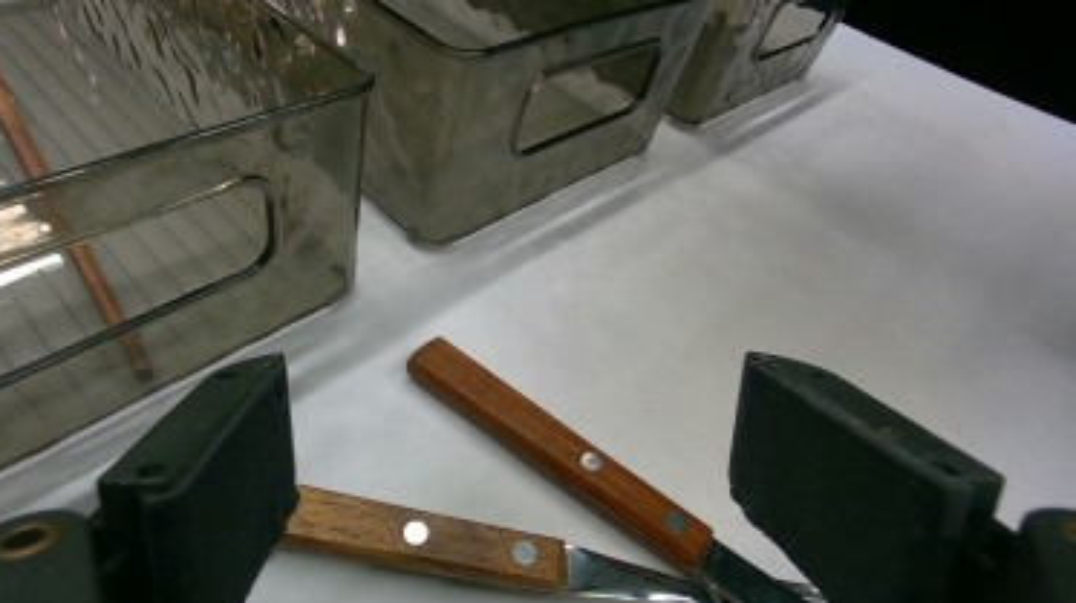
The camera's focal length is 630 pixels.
What length does the wooden handle @ x=445, y=370 have? Use cm. No need to be exact.
Answer: Around 10cm, longest side.
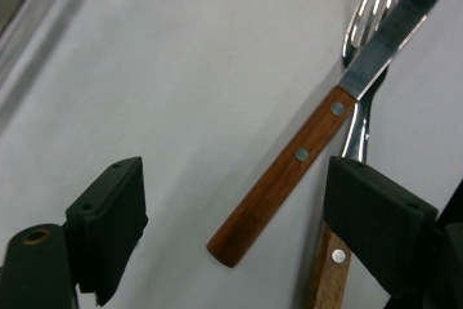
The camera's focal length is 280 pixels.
What length does the knife handle @ x=233, y=238 have? Use cm. No need to be exact.
Answer: Around 10cm, longest side.
